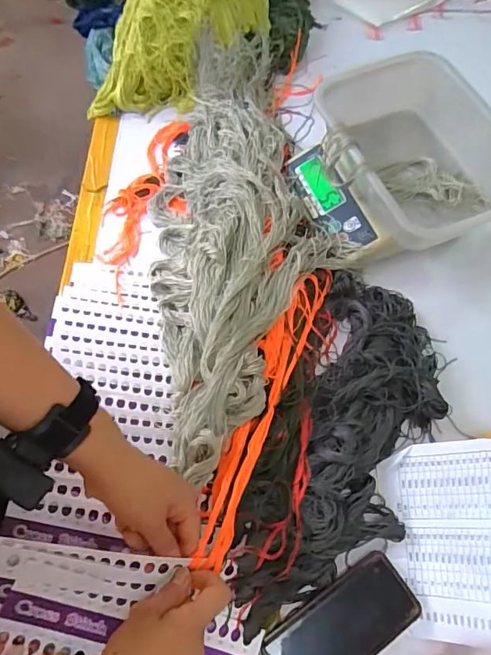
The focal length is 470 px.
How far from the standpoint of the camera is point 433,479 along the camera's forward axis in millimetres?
530

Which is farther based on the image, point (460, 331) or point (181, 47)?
point (181, 47)

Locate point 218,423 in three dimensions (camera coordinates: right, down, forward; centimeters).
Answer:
(-3.0, 10.8, 52.0)

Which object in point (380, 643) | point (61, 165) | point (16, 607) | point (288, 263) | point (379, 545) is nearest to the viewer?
point (16, 607)

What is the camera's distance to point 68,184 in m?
1.569

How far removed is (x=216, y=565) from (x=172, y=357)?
250 millimetres

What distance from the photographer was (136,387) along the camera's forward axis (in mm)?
563

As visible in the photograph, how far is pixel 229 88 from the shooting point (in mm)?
795

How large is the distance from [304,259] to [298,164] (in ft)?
0.587

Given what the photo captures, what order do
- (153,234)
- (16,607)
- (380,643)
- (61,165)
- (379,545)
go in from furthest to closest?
(61,165) > (153,234) > (379,545) > (380,643) > (16,607)

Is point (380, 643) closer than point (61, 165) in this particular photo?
Yes

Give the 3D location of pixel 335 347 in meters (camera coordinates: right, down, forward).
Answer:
(0.122, 0.029, 0.636)

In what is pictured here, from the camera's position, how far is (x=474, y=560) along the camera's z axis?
18.68 inches

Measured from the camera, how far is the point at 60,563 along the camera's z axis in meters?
0.399

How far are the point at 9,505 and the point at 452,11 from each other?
1129 millimetres

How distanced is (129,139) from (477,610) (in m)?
0.821

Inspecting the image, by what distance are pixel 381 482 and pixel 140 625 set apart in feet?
1.042

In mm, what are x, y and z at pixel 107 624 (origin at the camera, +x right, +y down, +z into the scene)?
(-125, 271, 411)

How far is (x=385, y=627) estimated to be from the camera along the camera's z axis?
46.6cm

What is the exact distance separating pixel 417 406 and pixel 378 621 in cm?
24.3

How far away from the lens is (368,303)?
2.093 ft

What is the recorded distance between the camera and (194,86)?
0.800 meters
